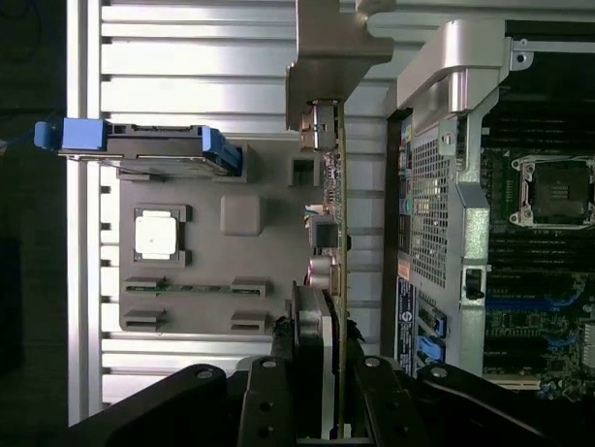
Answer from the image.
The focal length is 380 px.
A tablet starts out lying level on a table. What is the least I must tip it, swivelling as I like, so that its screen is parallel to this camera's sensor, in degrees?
around 4°
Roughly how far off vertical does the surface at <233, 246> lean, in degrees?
around 90°
